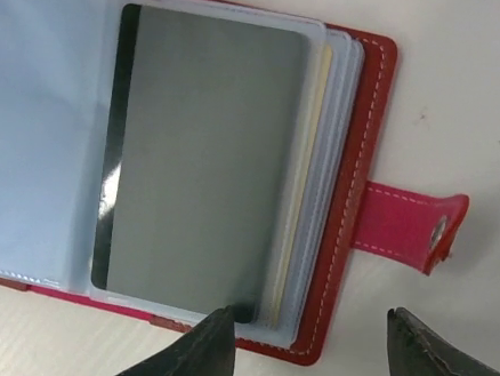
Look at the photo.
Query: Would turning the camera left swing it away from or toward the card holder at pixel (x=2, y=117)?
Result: toward
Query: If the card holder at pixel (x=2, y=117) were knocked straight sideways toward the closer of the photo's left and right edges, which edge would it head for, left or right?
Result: left
